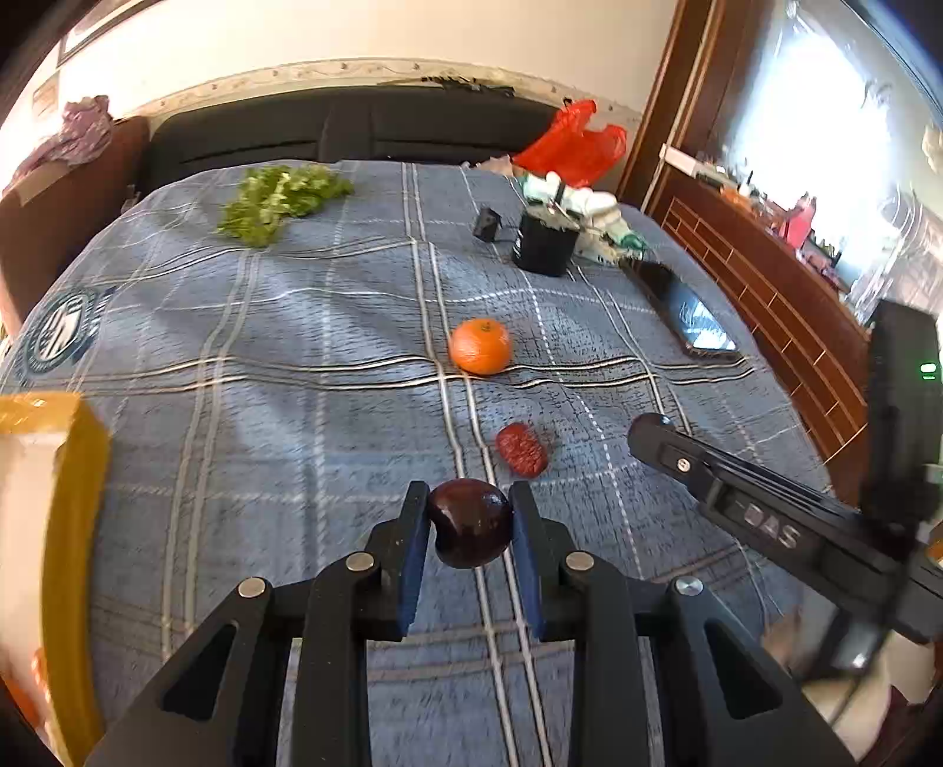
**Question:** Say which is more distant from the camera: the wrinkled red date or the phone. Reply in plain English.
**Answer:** It's the phone.

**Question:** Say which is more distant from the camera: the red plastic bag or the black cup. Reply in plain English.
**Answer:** It's the red plastic bag.

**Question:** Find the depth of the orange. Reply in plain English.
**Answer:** It's about 21.2 cm away.

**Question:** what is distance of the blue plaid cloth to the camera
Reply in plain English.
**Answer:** I'd estimate 20.7 cm.

